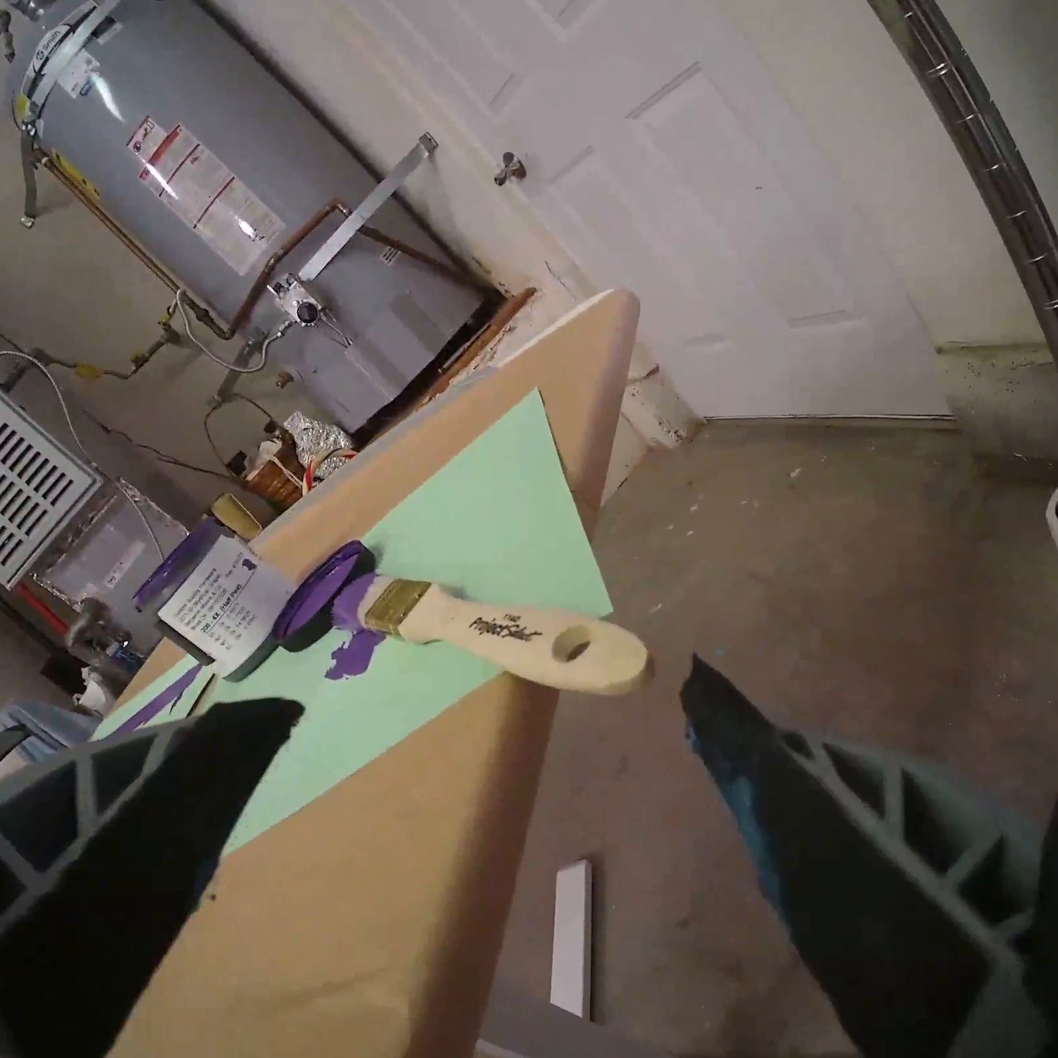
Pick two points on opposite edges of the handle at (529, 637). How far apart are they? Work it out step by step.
Real span ≈ 2.0 cm
Opposite edges: (520, 675), (537, 606)
Apparent span = √((537 - 520)² + (675 - 606)²) = 71 px
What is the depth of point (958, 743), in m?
0.764
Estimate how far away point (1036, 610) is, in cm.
79.6
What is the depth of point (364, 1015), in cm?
12.5
